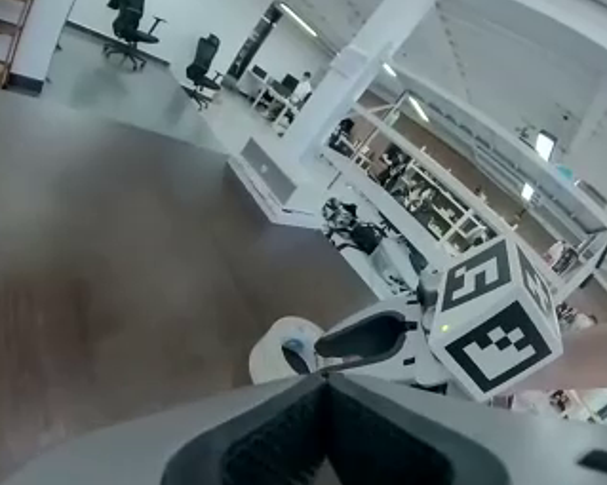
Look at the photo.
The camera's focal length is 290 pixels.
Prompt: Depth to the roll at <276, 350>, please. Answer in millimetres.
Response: 321 millimetres from the camera.

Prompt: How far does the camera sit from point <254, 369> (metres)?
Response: Approximately 0.328 metres.

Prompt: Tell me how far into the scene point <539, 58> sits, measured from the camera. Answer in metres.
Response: 1.977 metres, roughly.

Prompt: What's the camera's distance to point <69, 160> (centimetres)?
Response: That's 38.8 centimetres.

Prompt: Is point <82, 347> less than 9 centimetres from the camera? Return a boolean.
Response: false

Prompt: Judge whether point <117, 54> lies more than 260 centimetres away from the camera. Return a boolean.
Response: true

